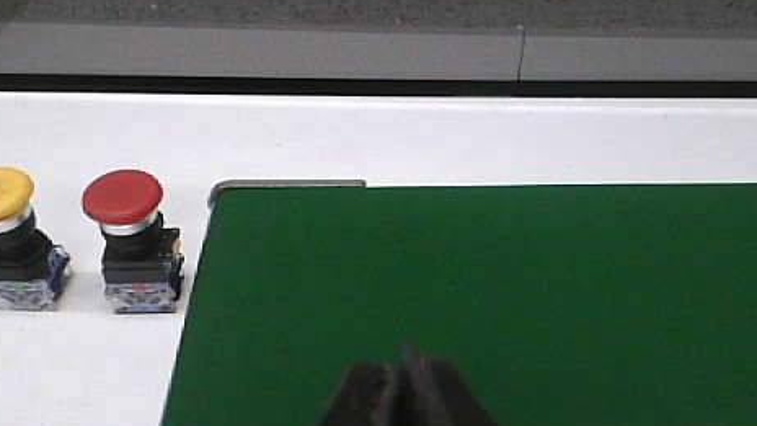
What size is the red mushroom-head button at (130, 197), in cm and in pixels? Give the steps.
Actual size ≈ 3.7 cm
Edge pixels: (84, 197), (160, 197)
Size in pixels = 160 - 84 = 76 px
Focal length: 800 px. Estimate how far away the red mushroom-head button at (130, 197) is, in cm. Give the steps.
Depth = focal length · actual size / size in pixels = 800 · 3.7 / 76 = 38.9 cm
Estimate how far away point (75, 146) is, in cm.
54.8
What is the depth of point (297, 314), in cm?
34.7
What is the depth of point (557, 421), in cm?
30.7
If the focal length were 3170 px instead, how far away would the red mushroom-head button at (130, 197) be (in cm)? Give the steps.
Depth = focal length · actual size / size in pixels = 3170 · 3.7 / 76 = 154.3 cm
